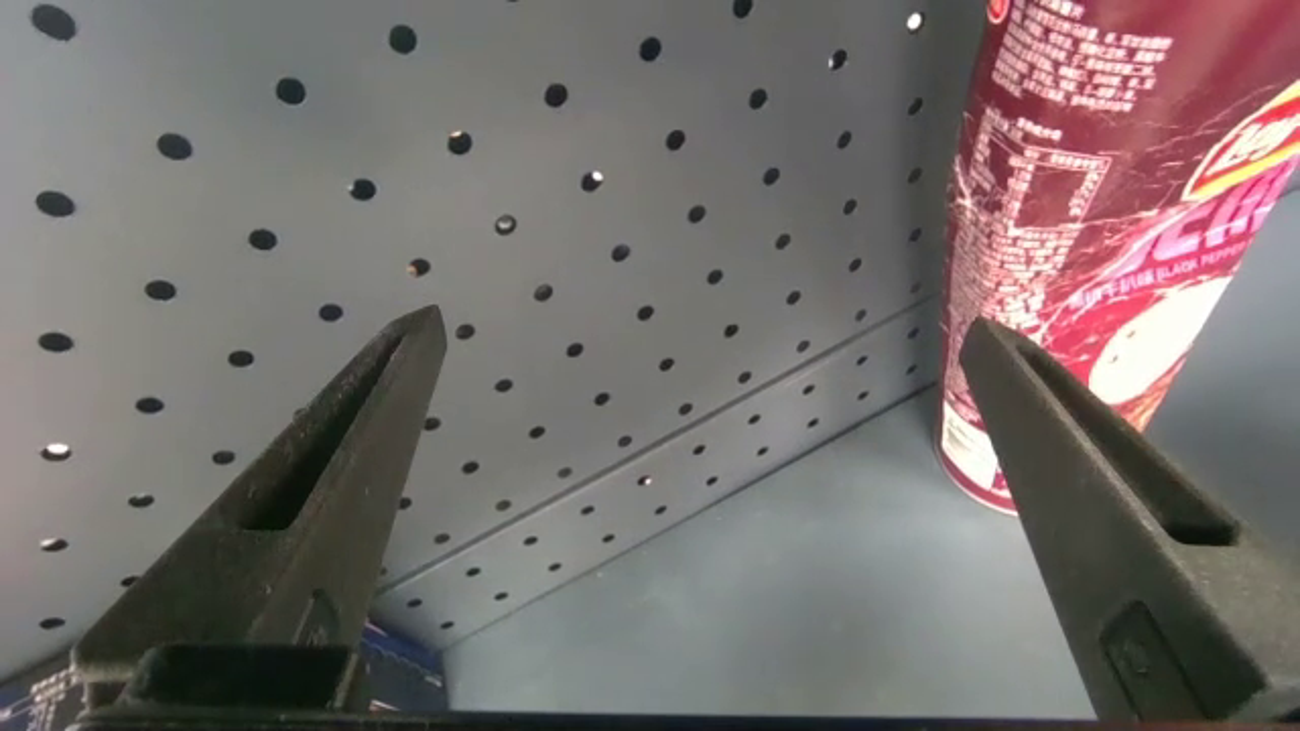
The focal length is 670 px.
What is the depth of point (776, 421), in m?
0.273
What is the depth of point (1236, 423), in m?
0.253
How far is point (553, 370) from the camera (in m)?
0.209
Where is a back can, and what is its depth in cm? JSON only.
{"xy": [1099, 224], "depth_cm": 15.3}
